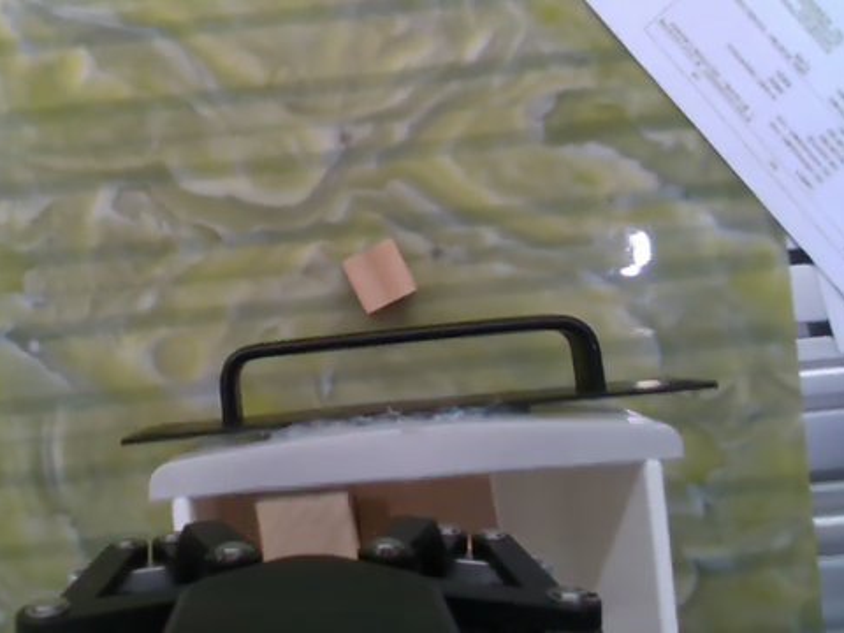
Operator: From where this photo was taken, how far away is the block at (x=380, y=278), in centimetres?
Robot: 40.9 cm.
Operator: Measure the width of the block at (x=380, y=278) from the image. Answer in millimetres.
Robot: 29 mm.
